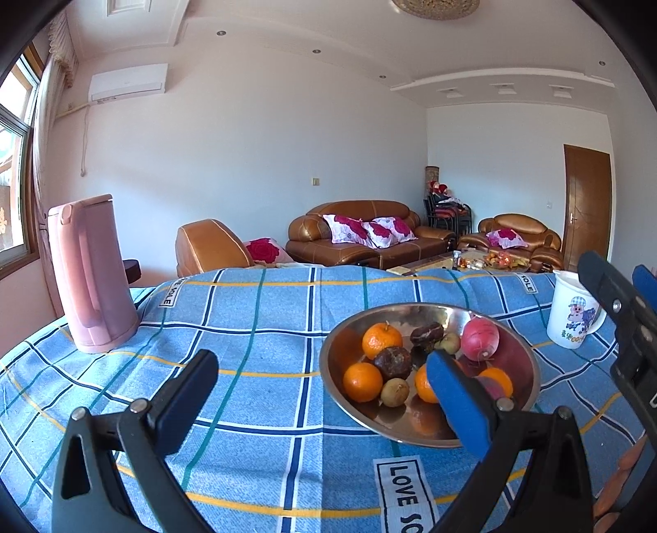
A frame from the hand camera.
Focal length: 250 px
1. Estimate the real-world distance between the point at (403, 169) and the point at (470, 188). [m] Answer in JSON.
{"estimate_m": 1.246}
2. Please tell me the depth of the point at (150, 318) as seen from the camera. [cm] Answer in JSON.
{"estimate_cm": 34.2}
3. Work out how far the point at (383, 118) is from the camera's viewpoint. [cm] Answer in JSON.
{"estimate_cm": 320.6}
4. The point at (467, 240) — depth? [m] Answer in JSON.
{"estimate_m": 3.034}
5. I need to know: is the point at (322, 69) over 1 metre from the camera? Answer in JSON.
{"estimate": true}
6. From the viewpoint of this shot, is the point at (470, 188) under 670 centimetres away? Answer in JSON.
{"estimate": true}
